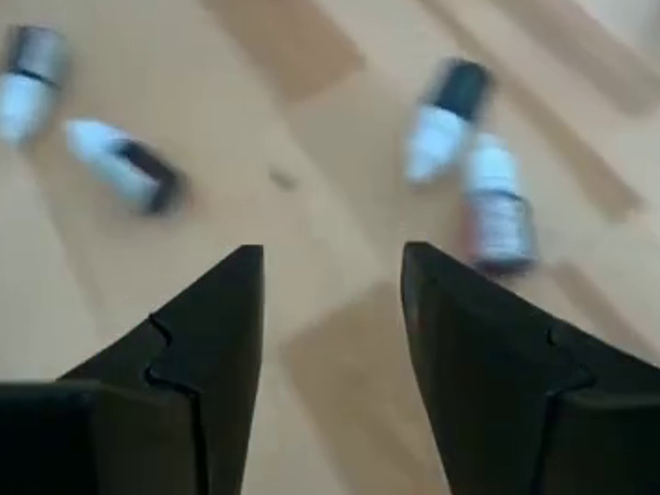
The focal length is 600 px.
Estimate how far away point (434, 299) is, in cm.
8.8
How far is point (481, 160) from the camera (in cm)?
19.9
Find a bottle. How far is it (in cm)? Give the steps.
Pixel: (132, 169)
Edges: (106, 182), (137, 143)
Size in pixels = sqrt((137 - 106)^2 + (182 - 143)^2) = 50 px
Actual size ≈ 1.7 cm
Depth = focal length * actual size / size in pixels = 600 * 1.7 / 50 = 20.4 cm
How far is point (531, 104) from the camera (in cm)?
22.4
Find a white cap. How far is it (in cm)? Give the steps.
Pixel: (490, 162)
Edges: (468, 164), (514, 164)
Size in pixels = 514 - 468 = 46 px
Actual size ≈ 1.5 cm
Depth = focal length * actual size / size in pixels = 600 * 1.5 / 46 = 19.6 cm
